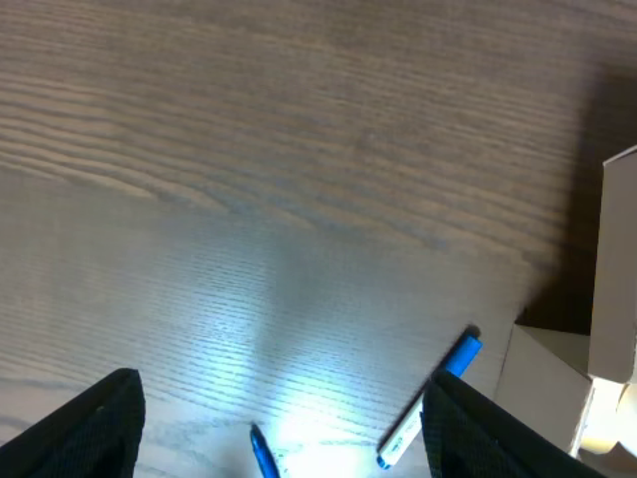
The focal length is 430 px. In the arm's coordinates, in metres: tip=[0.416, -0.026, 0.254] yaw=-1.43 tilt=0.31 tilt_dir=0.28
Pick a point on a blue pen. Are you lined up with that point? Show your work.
Blue pen: at (259, 446)
Where the gripper would land: (292, 234)
Offset right in the image ≈ -0.027 m
Offset up in the image ≈ -0.191 m
Image right, in the arm's axes = (cos(yaw), sin(yaw)) = (cos(-1.43), sin(-1.43)) = (0.140, -0.990)
Image up, in the arm's axes = (-sin(yaw), cos(yaw)) = (0.990, 0.140)
Move = offset right * image right + offset up * image up = -0.027 * (0.140, -0.990) + (-0.191) * (0.990, 0.140) = (-0.193, 0.000) m
Goal = tip + move = (0.416, -0.026) + (-0.193, 0.000) = (0.223, -0.026) m
Distance to move = sqrt((-0.193)^2 + 0.000^2) = 0.193 m
Lined up (within 0.02 m)? 0.193 >= 0.02, so no
